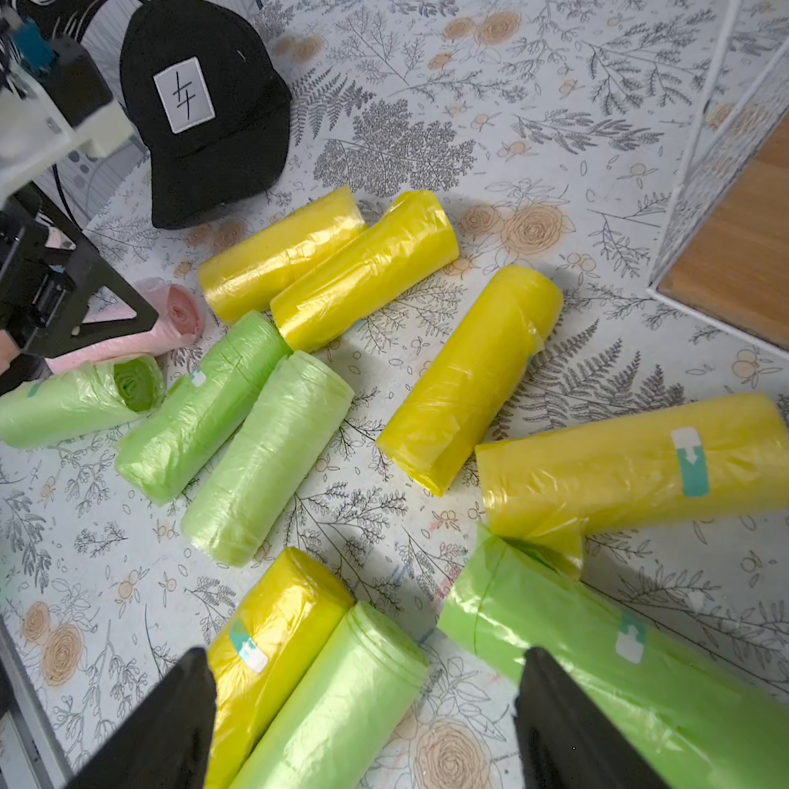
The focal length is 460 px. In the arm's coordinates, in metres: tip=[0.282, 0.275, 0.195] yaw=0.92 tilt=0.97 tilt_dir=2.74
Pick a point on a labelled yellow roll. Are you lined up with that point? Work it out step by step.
Labelled yellow roll: at (437, 425)
Spot straight below the gripper: (479, 663)
Gap right in the image ≈ -0.006 m
Gap up in the image ≈ 0.109 m
Image right, in the arm's axes = (cos(yaw), sin(yaw)) = (cos(0.92), sin(0.92)) = (0.606, 0.796)
Image up, in the arm's axes = (-sin(yaw), cos(yaw)) = (-0.796, 0.606)
Move = gap right × image right + gap up × image up = -0.006 × (0.606, 0.796) + 0.109 × (-0.796, 0.606) = (-0.090, 0.061) m
New position = tip + move = (0.282, 0.275) + (-0.090, 0.061) = (0.192, 0.336) m
Distance to move = √((-0.090)² + 0.061²) = 0.109 m
Lined up (within 0.02 m)? 0.109 ≥ 0.02, so no
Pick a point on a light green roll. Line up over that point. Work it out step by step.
Light green roll: at (305, 400)
Spot straight below the gripper: (479, 663)
Gap right in the image ≈ -0.089 m
Gap up in the image ≈ 0.138 m
Image right, in the arm's axes = (cos(yaw), sin(yaw)) = (cos(0.92), sin(0.92)) = (0.606, 0.796)
Image up, in the arm's axes = (-sin(yaw), cos(yaw)) = (-0.796, 0.606)
Move = gap right × image right + gap up × image up = -0.089 × (0.606, 0.796) + 0.138 × (-0.796, 0.606) = (-0.164, 0.013) m
New position = tip + move = (0.282, 0.275) + (-0.164, 0.013) = (0.118, 0.288) m
Distance to move = √((-0.164)² + 0.013²) = 0.165 m
Lined up before moving (within 0.02 m)? 0.165 ≥ 0.02, so no
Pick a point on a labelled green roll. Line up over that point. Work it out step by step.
Labelled green roll: at (104, 394)
Spot straight below the gripper: (479, 663)
Gap right in the image ≈ -0.265 m
Gap up in the image ≈ 0.171 m
Image right, in the arm's axes = (cos(yaw), sin(yaw)) = (cos(0.92), sin(0.92)) = (0.606, 0.796)
Image up, in the arm's axes = (-sin(yaw), cos(yaw)) = (-0.796, 0.606)
Move = gap right × image right + gap up × image up = -0.265 × (0.606, 0.796) + 0.171 × (-0.796, 0.606) = (-0.297, -0.107) m
New position = tip + move = (0.282, 0.275) + (-0.297, -0.107) = (-0.015, 0.168) m
Distance to move = √((-0.297)² + (-0.107)²) = 0.316 m
Lined up before moving (within 0.02 m)? 0.316 ≥ 0.02, so no
